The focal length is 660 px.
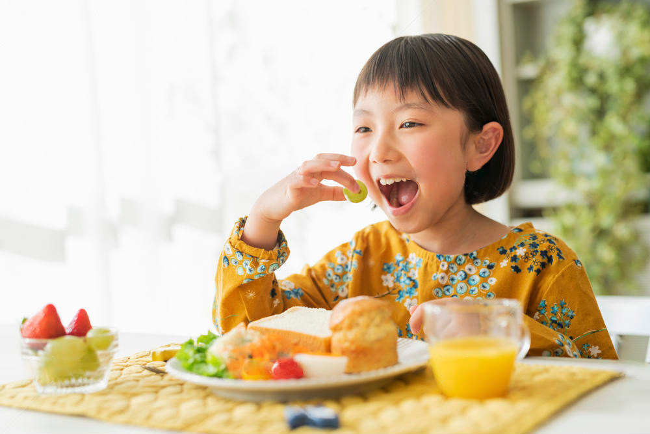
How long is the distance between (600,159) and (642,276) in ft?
2.07

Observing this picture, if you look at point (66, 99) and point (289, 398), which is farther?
point (66, 99)

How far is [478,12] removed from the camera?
2762 millimetres

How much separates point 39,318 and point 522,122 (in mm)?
3263

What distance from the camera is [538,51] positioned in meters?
3.54

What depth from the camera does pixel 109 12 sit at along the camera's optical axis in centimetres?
183

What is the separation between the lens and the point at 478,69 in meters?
1.26

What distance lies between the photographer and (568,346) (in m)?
1.01

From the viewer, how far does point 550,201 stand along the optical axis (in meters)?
3.46

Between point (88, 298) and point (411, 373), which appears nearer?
point (411, 373)

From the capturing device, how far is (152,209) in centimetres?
196

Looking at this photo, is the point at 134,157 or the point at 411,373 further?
the point at 134,157

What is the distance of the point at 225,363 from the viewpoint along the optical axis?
73 centimetres

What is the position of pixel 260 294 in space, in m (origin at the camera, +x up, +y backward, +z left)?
(-0.14, -1.18, 0.12)

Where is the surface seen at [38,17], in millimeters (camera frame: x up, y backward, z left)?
(503, -1664, 723)

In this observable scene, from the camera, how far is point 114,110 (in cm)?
186

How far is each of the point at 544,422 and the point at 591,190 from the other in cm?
304

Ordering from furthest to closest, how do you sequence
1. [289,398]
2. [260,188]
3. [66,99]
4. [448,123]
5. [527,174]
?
[527,174]
[260,188]
[66,99]
[448,123]
[289,398]

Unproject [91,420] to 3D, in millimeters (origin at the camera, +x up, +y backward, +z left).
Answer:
(-205, -666, 236)

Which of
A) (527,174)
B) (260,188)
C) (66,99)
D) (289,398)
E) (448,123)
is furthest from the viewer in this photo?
(527,174)

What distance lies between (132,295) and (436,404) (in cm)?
145

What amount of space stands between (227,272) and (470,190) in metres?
0.56

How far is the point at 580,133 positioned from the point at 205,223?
7.24 ft
